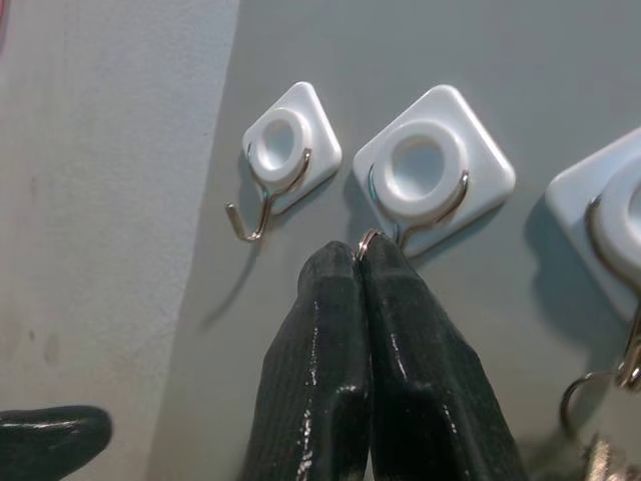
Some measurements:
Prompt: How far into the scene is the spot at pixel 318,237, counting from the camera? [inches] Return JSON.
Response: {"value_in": 6.2}

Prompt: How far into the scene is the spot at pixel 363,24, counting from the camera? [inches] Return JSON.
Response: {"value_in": 5.9}

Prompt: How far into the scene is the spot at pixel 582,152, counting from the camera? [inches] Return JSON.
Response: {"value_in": 4.0}

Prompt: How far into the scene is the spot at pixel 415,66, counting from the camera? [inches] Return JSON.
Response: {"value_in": 5.3}

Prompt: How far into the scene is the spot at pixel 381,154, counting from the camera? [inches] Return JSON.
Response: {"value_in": 5.0}

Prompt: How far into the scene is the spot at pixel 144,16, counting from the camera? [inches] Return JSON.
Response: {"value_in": 10.1}

